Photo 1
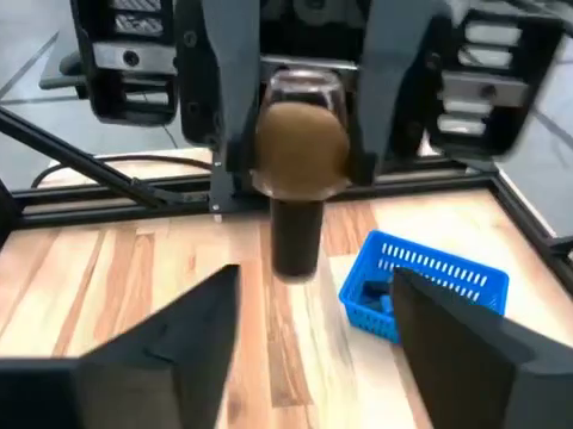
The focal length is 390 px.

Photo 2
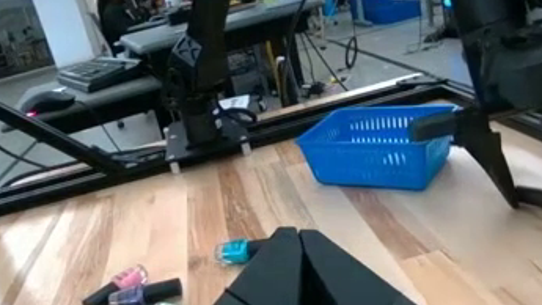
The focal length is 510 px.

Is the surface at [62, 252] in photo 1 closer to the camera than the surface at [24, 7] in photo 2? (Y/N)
Y.
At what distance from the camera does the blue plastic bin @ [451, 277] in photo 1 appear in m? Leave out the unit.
0.441
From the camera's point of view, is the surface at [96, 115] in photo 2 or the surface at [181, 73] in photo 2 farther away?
surface at [96, 115] in photo 2
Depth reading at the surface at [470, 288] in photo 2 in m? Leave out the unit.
0.367
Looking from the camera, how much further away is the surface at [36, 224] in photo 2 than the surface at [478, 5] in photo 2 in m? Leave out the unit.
0.240
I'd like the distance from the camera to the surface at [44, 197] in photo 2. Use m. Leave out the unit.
0.733
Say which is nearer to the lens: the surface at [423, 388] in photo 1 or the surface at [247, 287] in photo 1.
surface at [423, 388] in photo 1
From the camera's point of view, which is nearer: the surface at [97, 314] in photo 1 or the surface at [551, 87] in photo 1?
surface at [97, 314] in photo 1
